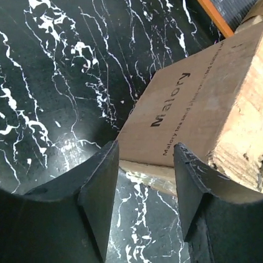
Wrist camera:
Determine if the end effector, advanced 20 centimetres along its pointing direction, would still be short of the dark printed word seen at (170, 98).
no

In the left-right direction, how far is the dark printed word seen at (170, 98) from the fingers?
2.7 centimetres to the right

